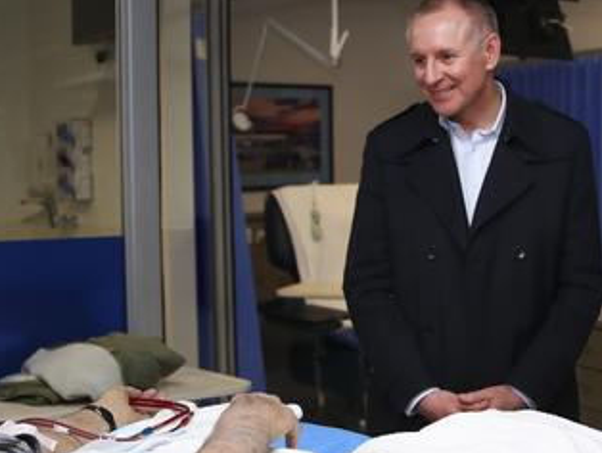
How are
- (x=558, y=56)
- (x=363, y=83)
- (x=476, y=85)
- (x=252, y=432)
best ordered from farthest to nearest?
(x=363, y=83) > (x=558, y=56) > (x=476, y=85) > (x=252, y=432)

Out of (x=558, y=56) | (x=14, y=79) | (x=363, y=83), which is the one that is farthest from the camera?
(x=363, y=83)

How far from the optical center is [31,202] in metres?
3.06

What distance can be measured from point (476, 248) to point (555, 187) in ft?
0.75

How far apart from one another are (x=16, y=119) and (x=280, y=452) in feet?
5.91

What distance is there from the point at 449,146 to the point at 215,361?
1800 mm

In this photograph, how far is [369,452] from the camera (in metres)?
1.71

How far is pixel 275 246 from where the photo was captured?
497 centimetres

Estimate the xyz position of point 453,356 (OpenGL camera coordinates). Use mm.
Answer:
(347, -295, -2247)

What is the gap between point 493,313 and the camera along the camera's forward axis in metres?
2.23

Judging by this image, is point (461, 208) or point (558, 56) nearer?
point (461, 208)

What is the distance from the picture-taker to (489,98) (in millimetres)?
2299

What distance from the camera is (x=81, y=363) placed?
2599 millimetres

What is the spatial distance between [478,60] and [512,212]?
347mm

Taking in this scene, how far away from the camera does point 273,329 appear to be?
5.50 metres

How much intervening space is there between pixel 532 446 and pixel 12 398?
5.12 feet

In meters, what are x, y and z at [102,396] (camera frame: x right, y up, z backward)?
(-0.47, -0.40, -2.32)

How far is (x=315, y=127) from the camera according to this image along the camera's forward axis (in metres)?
7.39

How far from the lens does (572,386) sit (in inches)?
91.3

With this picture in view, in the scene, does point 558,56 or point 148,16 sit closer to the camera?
point 148,16

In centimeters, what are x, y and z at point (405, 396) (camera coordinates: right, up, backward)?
(23, -38, -219)

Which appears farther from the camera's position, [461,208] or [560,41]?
[560,41]

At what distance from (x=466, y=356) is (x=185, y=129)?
5.94 feet
